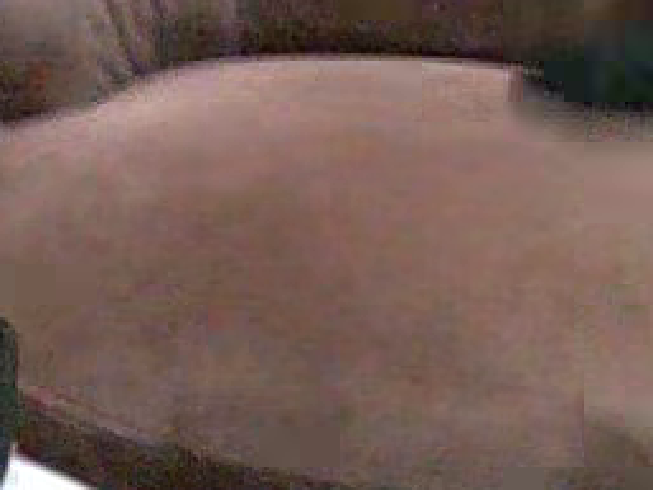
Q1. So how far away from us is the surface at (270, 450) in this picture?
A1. 0.46 meters.

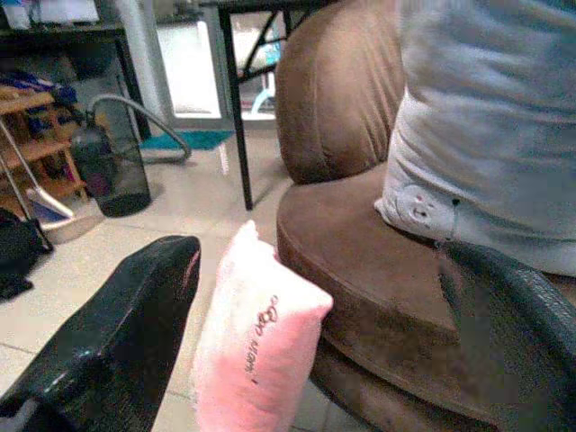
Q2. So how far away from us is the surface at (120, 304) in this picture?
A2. 0.06 meters.

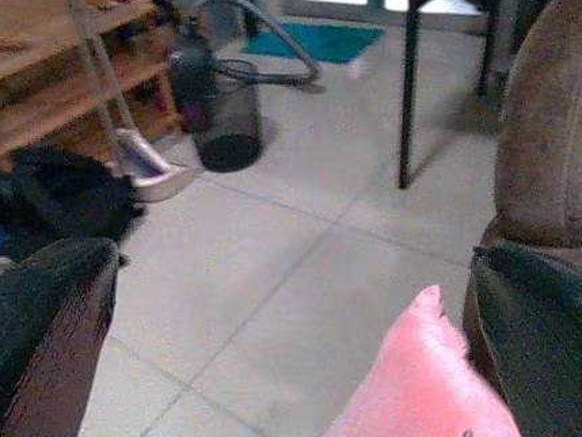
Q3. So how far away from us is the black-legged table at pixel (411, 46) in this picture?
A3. 1.19 meters.

